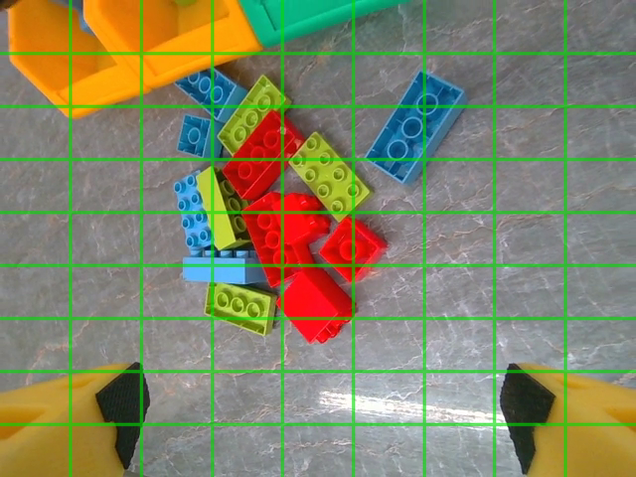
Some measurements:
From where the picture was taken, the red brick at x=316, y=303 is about 258 mm away.
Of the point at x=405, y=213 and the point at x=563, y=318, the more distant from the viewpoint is the point at x=405, y=213.
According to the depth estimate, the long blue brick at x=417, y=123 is 245 mm from the camera.
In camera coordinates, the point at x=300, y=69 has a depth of 300 mm.
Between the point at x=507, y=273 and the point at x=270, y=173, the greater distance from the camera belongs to the point at x=270, y=173.
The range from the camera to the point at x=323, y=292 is 259 mm.
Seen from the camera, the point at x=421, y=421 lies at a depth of 257 mm.
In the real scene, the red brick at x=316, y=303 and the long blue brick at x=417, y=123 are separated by 133 mm, point to point.
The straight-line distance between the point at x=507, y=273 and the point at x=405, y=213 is 73 mm.
